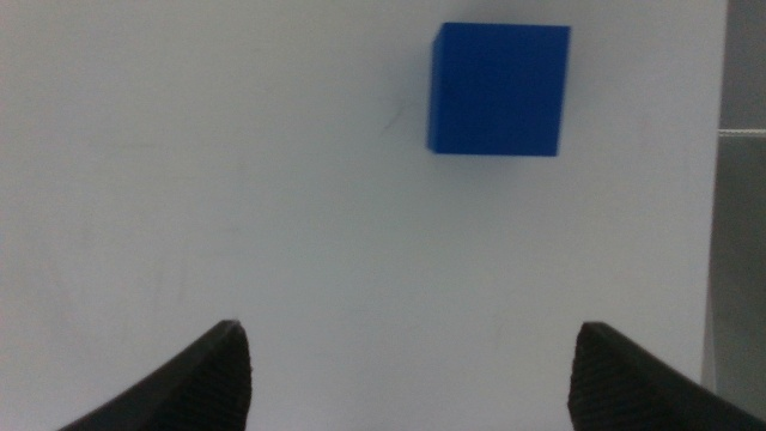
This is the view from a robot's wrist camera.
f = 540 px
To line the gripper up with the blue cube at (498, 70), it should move 38 millimetres right and 50 millimetres up.
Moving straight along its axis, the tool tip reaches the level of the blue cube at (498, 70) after 120 millimetres.
